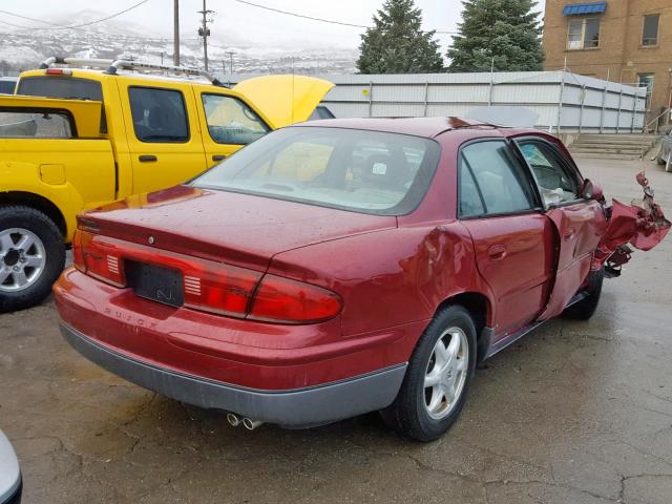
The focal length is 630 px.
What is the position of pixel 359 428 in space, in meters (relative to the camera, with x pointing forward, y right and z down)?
(3.19, 0.12, 0.89)

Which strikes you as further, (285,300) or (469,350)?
(469,350)

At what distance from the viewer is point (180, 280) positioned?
2580 mm

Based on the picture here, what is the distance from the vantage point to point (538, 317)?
3.93 meters

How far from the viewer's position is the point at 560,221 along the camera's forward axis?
385cm

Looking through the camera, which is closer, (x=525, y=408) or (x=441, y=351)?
(x=441, y=351)

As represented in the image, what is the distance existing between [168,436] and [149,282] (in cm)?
84

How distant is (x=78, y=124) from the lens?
5016 millimetres

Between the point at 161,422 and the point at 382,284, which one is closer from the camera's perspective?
the point at 382,284

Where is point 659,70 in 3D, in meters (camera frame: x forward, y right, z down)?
(37.34, 19.11, -10.69)

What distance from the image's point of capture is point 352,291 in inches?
94.7

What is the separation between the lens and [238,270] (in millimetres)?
2432

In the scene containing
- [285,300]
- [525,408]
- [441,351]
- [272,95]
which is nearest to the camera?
[285,300]

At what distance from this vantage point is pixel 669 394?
12.4 feet

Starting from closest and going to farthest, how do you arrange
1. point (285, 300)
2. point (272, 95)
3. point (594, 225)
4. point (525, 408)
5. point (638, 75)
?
point (285, 300) → point (525, 408) → point (594, 225) → point (272, 95) → point (638, 75)

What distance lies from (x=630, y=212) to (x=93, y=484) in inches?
170

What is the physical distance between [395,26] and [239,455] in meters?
41.3

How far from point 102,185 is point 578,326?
3.95 metres

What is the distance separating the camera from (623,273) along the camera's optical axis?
6875mm

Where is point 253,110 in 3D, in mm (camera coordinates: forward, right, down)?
(6266, -816, -1398)

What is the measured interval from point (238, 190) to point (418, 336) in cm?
122

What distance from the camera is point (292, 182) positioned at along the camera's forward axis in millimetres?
3336

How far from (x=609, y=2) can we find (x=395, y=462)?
137ft
